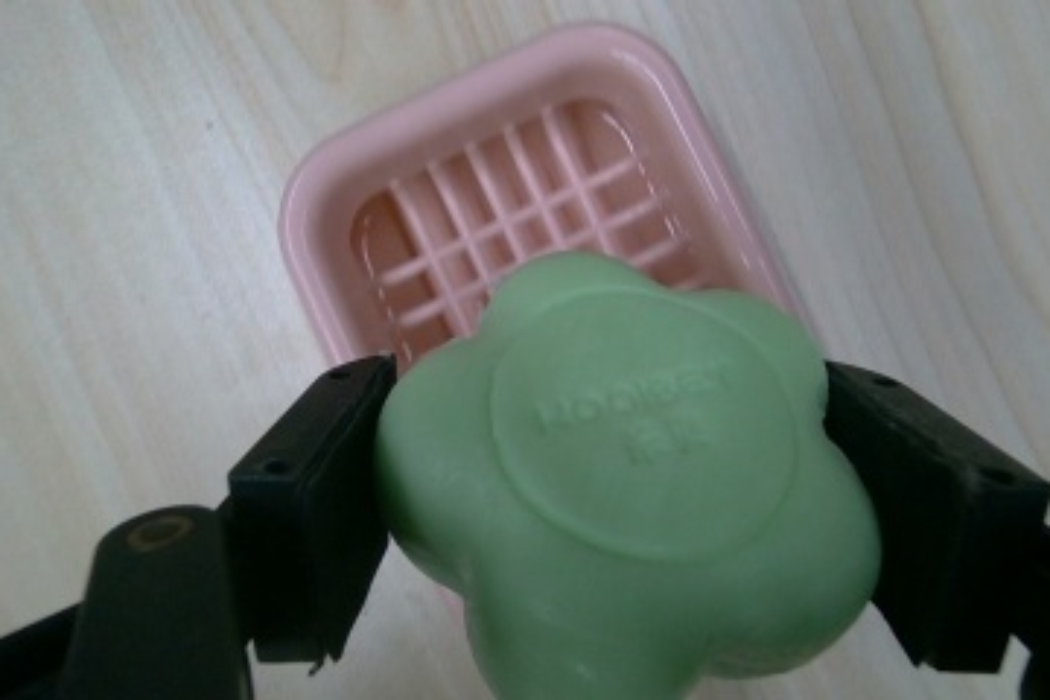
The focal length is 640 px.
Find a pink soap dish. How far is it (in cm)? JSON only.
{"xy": [546, 156], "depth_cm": 13.2}
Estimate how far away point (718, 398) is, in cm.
7.1
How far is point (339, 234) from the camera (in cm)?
12.4
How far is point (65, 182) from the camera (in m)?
0.15
